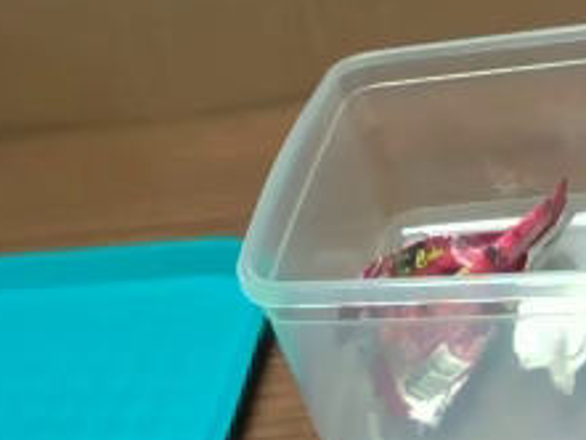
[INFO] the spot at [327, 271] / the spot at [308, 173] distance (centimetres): 4.1
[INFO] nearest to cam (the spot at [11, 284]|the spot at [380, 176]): spot at [380, 176]
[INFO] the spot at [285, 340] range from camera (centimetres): 28.1
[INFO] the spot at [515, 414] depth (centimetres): 27.9
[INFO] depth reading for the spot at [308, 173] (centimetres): 34.8
